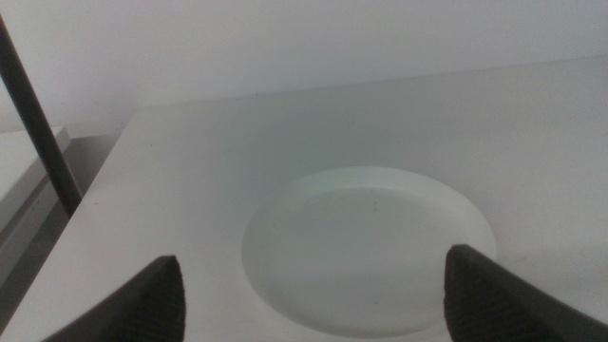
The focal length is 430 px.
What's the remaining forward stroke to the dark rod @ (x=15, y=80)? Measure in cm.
Around 26.8 cm.

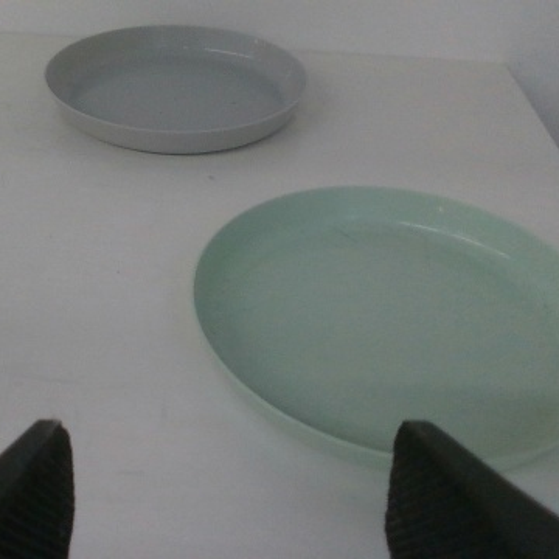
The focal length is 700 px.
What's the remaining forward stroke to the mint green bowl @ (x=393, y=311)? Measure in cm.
Around 21.5 cm.

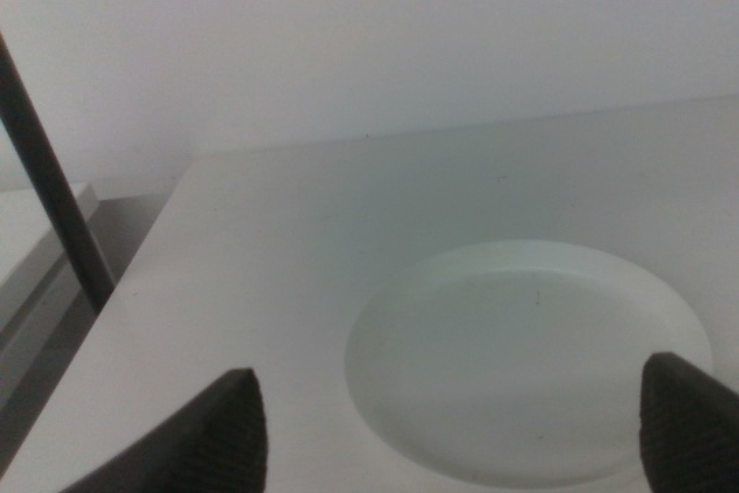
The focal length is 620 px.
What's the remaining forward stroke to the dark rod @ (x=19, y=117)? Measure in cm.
Around 26.5 cm.

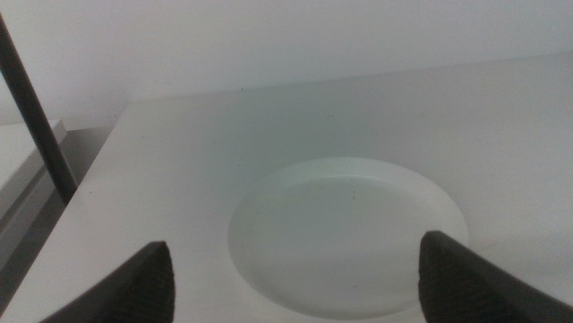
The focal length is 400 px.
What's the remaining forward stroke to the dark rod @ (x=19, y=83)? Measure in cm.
Around 26.8 cm.

